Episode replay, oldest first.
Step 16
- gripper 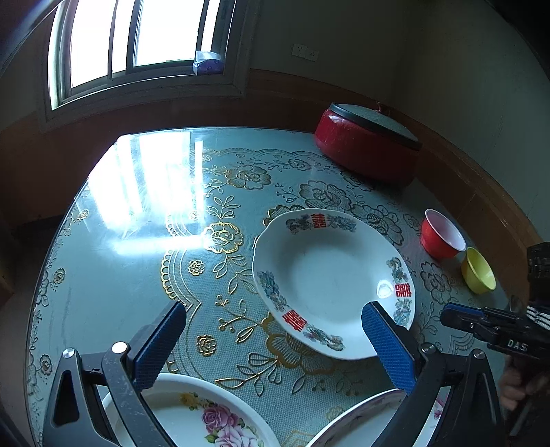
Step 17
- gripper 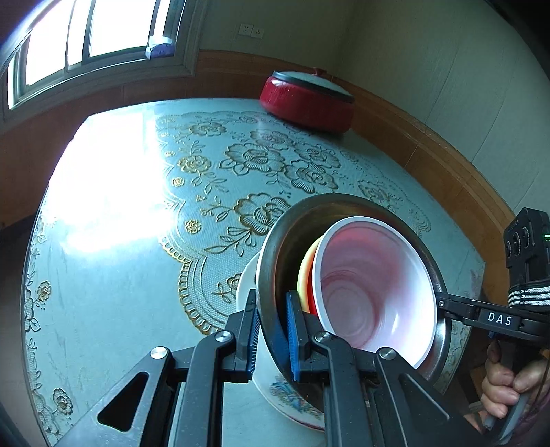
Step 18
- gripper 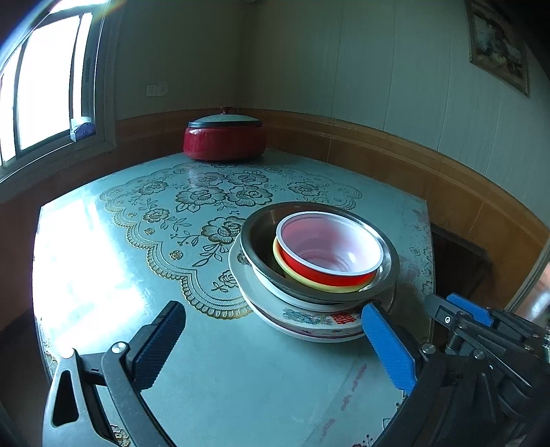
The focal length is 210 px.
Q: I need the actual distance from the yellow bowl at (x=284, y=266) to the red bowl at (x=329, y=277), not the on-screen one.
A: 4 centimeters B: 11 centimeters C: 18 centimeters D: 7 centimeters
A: A
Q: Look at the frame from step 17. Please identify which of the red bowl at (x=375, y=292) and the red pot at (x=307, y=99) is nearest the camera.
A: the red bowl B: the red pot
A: A
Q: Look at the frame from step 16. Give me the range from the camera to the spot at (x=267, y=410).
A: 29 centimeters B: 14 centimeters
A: B
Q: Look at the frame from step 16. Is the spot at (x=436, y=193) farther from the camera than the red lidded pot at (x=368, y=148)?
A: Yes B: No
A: A
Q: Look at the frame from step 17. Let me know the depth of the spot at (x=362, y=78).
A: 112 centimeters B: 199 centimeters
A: A
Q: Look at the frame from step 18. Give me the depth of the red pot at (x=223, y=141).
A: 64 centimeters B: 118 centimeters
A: A
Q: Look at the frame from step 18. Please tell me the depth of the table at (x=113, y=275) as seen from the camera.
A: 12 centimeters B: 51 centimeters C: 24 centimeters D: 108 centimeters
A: C
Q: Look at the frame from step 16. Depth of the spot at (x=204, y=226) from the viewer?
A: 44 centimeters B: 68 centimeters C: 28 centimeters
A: C
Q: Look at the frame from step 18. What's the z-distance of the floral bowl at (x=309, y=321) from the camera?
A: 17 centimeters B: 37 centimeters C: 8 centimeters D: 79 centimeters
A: A
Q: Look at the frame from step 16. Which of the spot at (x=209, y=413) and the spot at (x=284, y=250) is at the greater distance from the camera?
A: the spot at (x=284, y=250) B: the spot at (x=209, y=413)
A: A
